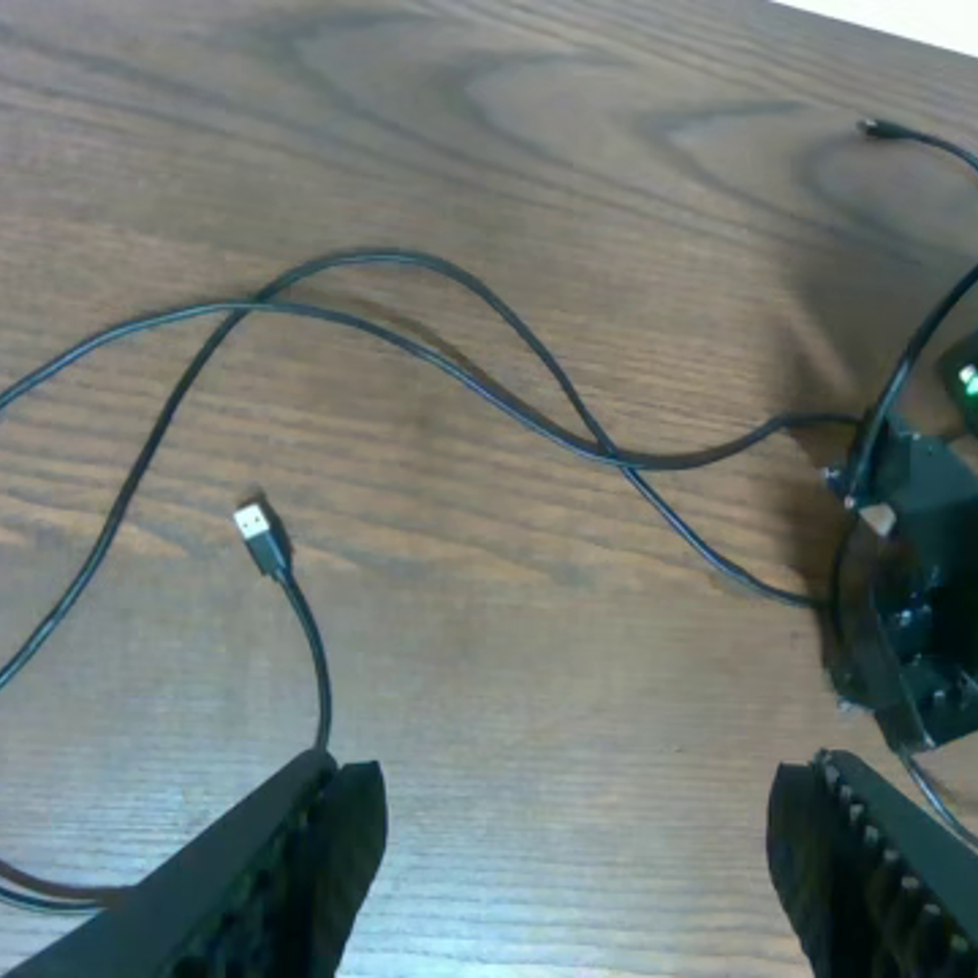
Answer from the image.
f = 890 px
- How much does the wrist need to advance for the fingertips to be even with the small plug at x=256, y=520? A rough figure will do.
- 264 mm
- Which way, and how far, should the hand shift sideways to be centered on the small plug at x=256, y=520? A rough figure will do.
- left: 139 mm
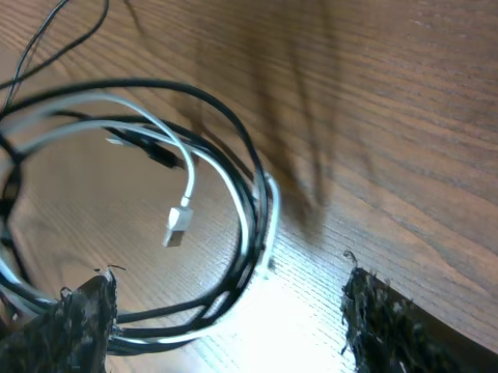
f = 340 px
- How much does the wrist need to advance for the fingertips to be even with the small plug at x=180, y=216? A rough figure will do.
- 201 mm
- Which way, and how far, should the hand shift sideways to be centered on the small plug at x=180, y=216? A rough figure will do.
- left: 38 mm
